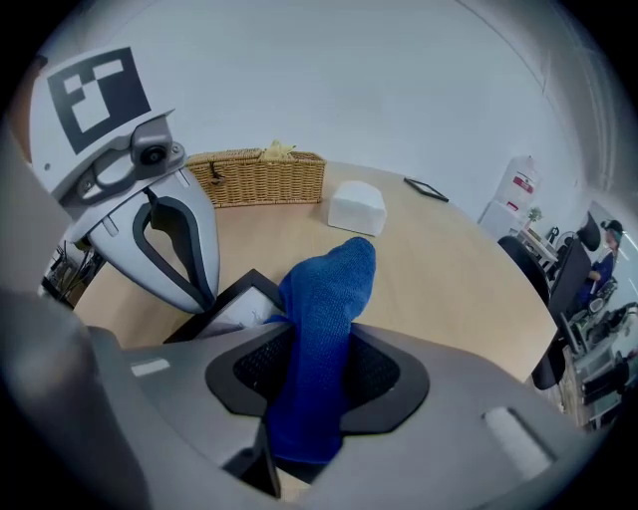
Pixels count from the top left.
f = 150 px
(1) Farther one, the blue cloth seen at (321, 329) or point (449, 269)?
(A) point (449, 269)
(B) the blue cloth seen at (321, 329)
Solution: (A)
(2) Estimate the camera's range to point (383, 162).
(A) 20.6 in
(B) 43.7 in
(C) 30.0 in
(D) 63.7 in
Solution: (C)
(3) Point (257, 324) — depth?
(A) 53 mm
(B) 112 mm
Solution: (B)
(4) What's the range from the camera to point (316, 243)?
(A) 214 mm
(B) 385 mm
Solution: (A)
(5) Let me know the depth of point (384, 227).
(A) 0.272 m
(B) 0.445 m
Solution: (A)
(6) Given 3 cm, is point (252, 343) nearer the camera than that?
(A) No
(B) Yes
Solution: (A)
